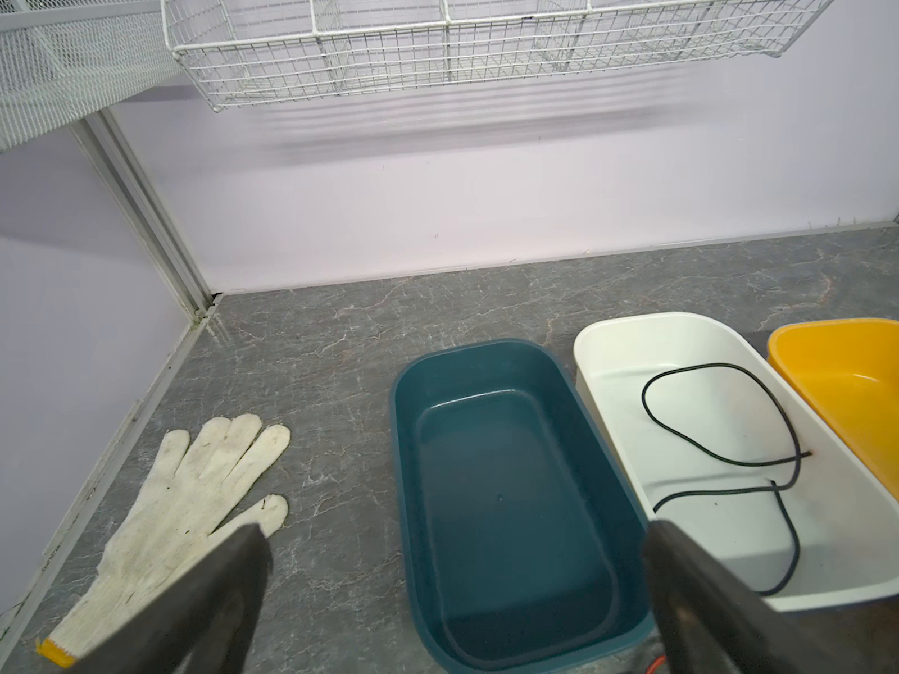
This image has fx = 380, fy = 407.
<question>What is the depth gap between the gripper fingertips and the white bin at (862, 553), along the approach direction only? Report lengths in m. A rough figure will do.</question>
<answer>Approx. 0.10 m.</answer>
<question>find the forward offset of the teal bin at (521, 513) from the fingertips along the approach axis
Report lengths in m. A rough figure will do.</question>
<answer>Approx. 0.16 m.</answer>
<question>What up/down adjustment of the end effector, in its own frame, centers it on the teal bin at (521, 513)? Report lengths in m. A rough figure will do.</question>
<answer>Down by 0.19 m.</answer>
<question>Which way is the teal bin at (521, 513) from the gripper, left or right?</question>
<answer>Right.</answer>
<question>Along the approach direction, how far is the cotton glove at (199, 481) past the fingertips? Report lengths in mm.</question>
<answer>Approx. 211 mm.</answer>
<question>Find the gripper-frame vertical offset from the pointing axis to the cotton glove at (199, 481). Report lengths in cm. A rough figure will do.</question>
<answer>Down by 20 cm.</answer>
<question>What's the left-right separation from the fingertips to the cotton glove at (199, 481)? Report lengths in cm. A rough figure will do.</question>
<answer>Left by 24 cm.</answer>
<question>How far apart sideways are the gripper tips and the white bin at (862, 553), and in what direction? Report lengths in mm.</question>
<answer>Right by 283 mm.</answer>
